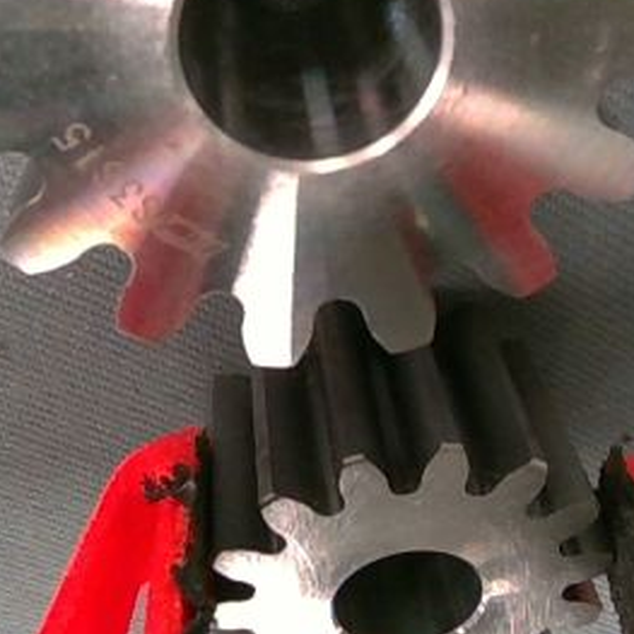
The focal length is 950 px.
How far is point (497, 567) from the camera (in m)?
0.088
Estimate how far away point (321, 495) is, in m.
0.083
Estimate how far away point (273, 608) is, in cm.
8.7
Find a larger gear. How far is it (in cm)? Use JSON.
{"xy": [300, 18], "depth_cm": 8.4}
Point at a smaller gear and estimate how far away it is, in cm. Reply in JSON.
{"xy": [408, 582], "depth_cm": 9.7}
